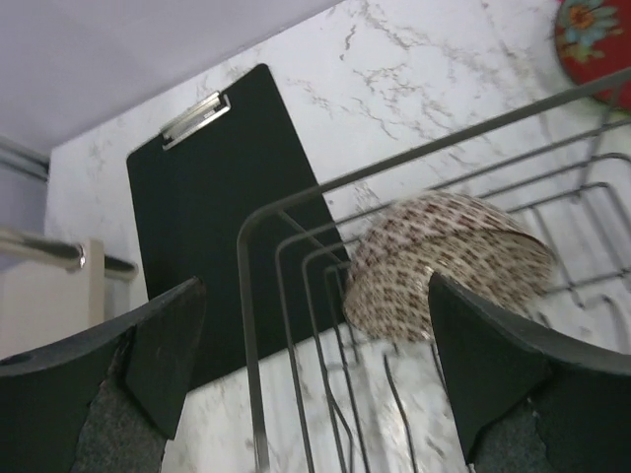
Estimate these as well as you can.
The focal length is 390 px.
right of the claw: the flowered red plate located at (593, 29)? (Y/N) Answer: Y
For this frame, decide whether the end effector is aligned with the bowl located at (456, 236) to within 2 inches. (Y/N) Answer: N
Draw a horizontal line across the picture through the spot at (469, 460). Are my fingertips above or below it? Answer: above
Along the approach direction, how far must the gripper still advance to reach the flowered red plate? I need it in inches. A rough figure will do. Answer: 9 inches
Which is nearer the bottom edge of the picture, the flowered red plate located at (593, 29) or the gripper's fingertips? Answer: the gripper's fingertips
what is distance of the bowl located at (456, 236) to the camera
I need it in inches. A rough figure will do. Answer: 7 inches
